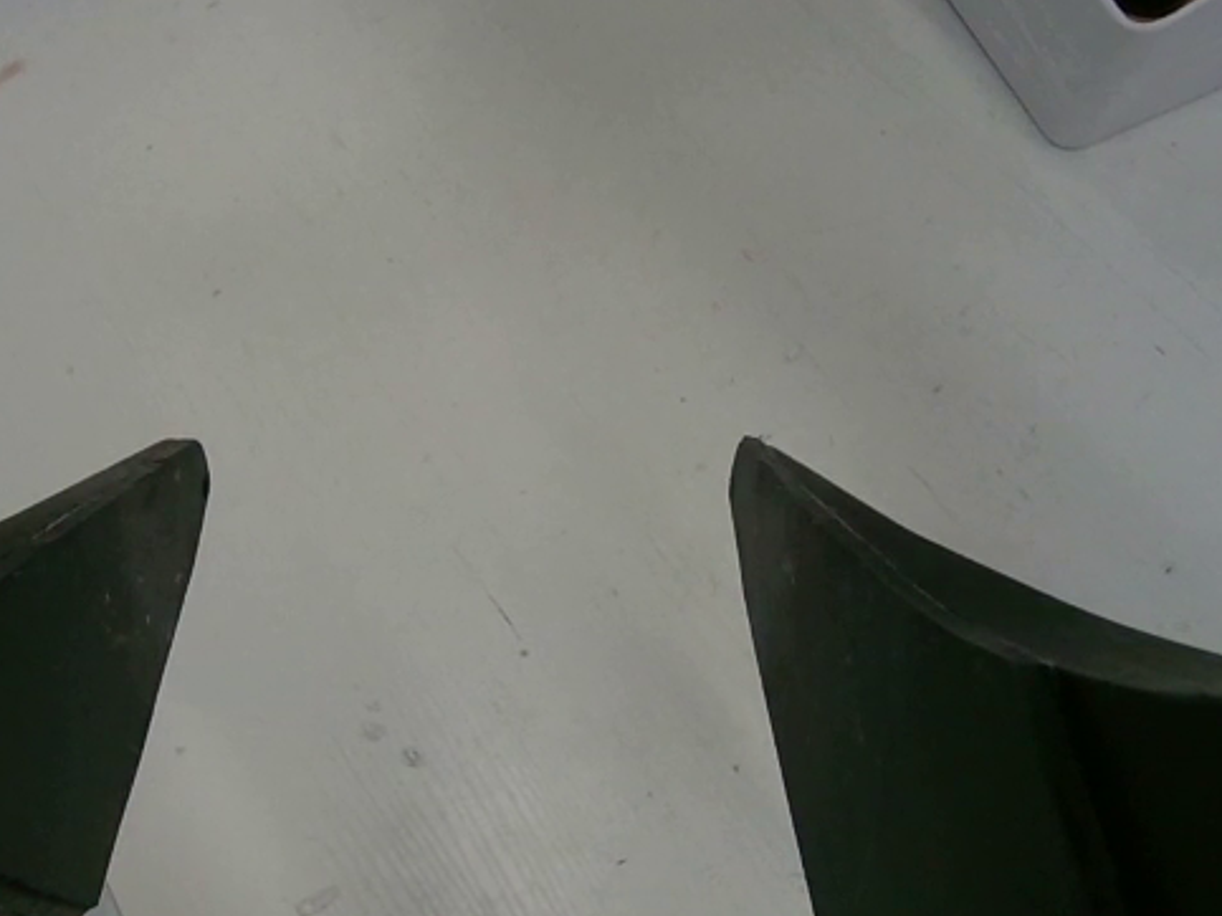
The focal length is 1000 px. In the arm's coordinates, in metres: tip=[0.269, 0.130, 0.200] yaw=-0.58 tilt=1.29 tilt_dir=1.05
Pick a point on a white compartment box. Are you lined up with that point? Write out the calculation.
White compartment box: at (1096, 74)
Going straight down, the gripper lands at: (598, 630)
Gap right in the image: about 0.162 m
Gap up in the image: about 0.155 m
Image right, in the arm's axes = (cos(yaw), sin(yaw)) = (cos(-0.58), sin(-0.58)) = (0.836, -0.548)
Image up, in the arm's axes = (-sin(yaw), cos(yaw)) = (0.548, 0.836)
Move = gap right * image right + gap up * image up = 0.162 * (0.836, -0.548) + 0.155 * (0.548, 0.836) = (0.220, 0.041) m
Goal = tip + move = (0.269, 0.130) + (0.220, 0.041) = (0.489, 0.171) m
Distance to move = sqrt(0.220^2 + 0.041^2) = 0.224 m
Lined up (within 0.02 m)? 0.224 >= 0.02, so no
